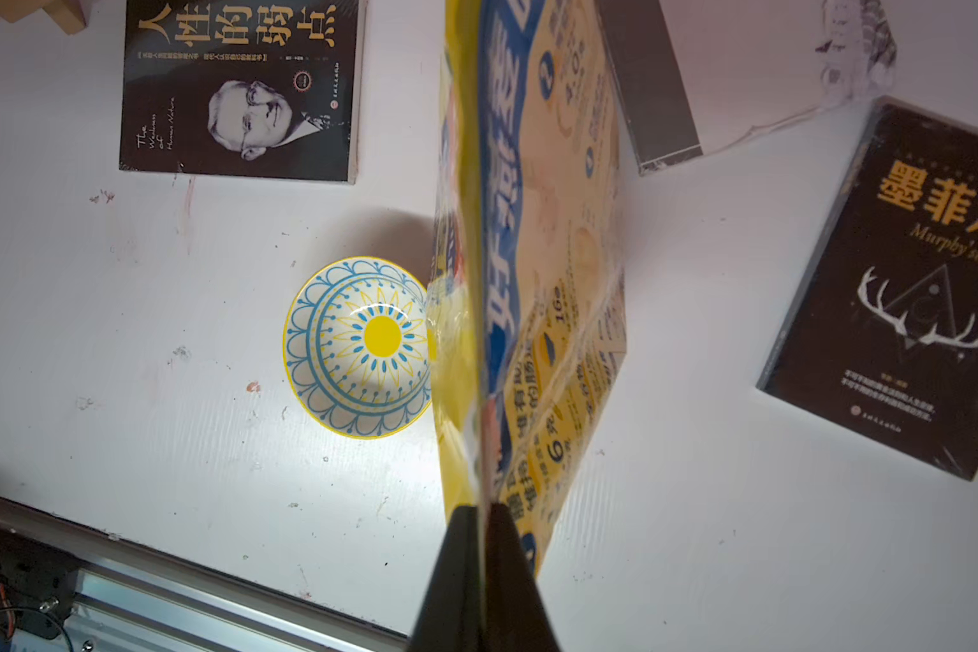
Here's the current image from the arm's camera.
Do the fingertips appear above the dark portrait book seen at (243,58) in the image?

no

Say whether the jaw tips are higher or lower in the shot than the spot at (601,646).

higher

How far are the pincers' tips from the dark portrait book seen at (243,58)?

15.6 in

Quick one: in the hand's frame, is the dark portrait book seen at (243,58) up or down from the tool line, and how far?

up 3.4 in

